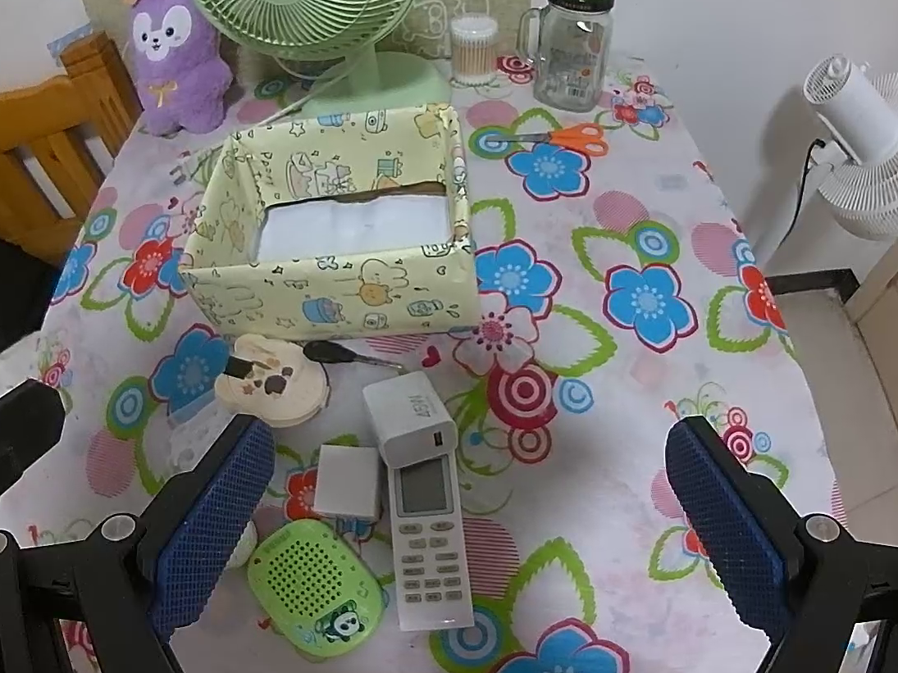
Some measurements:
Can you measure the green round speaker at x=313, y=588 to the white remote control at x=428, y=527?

Approx. 8.5 centimeters

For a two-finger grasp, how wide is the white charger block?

Approx. 4.5 centimeters

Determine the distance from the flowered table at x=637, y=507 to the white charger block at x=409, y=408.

Approx. 16.3 centimeters

